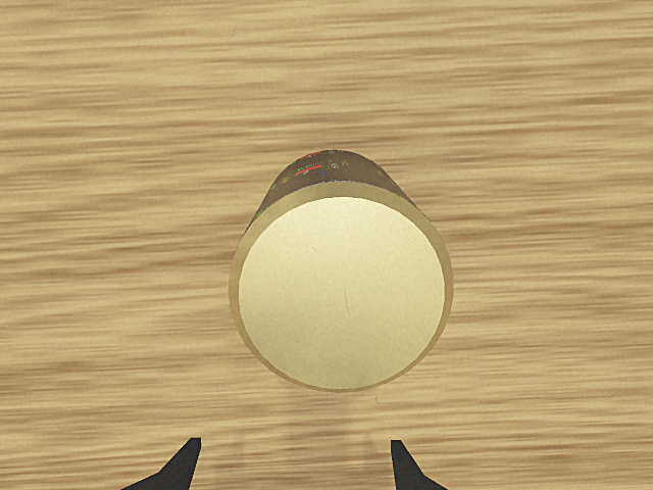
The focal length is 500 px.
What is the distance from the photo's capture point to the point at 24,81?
0.797ft

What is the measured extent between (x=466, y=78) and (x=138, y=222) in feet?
0.60

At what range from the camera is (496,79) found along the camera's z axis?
0.805ft

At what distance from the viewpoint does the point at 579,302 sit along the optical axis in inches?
11.00

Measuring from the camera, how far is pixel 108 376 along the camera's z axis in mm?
289

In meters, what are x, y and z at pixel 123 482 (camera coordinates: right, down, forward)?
(-0.127, 0.148, 0.310)

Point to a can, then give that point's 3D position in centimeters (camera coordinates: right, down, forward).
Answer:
(340, 277), at (0.4, 1.0, 15.7)

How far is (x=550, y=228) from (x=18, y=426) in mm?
329

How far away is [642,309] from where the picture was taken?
0.28 meters

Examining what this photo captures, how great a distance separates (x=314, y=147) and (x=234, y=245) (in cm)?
6.8

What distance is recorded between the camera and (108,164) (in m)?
0.26

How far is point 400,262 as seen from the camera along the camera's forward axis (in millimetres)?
155

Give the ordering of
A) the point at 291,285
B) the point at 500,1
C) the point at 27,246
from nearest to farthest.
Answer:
the point at 291,285, the point at 500,1, the point at 27,246

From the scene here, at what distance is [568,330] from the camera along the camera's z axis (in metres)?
0.28

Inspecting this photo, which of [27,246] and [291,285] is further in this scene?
[27,246]

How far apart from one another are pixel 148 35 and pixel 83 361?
7.22 inches

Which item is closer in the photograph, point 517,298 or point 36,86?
point 36,86

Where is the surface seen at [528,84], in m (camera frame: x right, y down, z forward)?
(0.100, -0.080, 0.246)
